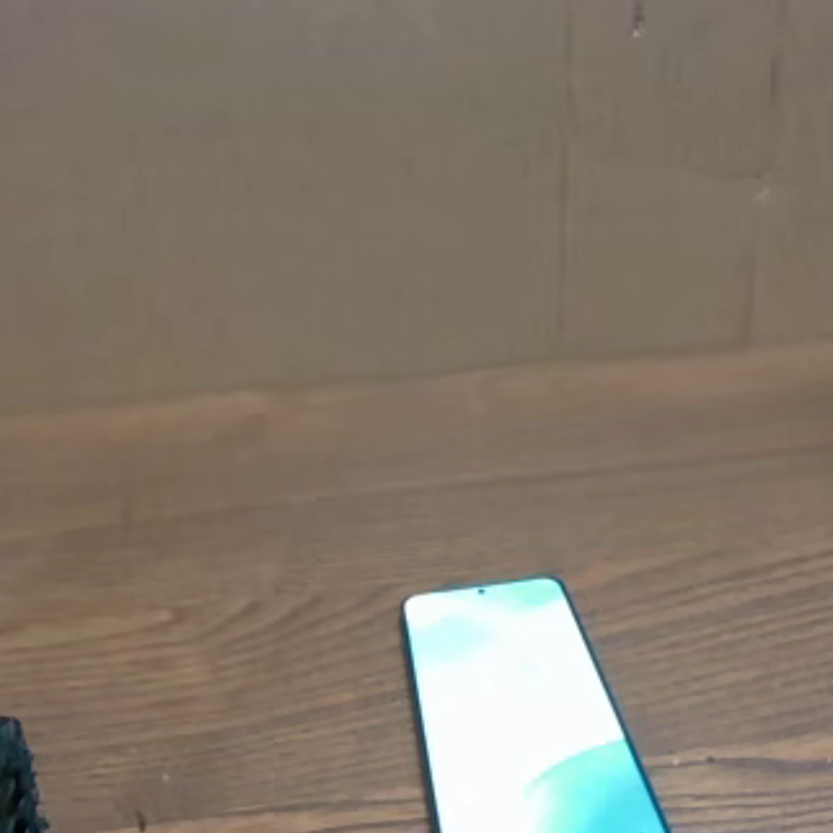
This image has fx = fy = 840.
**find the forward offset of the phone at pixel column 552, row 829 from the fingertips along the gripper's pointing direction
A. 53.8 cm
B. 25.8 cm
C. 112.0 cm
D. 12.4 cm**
D

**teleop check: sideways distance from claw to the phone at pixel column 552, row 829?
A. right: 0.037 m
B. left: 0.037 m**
A

